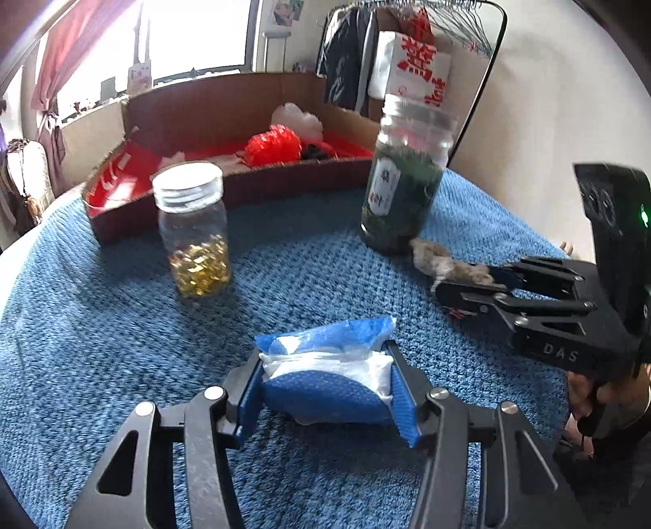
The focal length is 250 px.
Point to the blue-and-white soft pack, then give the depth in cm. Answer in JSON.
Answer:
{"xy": [326, 377], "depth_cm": 9.7}

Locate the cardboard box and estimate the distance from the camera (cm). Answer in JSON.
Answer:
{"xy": [228, 110], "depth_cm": 34.1}

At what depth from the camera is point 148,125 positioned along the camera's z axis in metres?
0.279

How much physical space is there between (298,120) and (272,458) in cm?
40.5

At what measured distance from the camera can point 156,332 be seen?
5.19 inches

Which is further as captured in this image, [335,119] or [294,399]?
[335,119]

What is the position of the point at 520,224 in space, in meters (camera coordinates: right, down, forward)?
(0.323, -0.097, 0.313)

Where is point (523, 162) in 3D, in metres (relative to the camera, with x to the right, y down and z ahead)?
(0.745, -0.456, 0.640)

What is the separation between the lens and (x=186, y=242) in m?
0.126

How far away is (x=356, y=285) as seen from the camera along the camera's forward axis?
0.590 feet

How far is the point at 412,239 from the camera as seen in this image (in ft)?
0.647

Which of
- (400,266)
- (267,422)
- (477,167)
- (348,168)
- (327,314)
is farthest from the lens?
(477,167)

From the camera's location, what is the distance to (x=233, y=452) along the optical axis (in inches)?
3.69

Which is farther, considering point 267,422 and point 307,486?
point 267,422

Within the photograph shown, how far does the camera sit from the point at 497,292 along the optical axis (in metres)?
0.129

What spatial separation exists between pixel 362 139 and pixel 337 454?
1.226 ft

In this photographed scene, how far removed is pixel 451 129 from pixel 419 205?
0.065 metres

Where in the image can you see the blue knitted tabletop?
(102,346)

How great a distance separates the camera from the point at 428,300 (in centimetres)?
17.7

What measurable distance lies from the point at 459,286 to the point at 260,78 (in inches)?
17.77
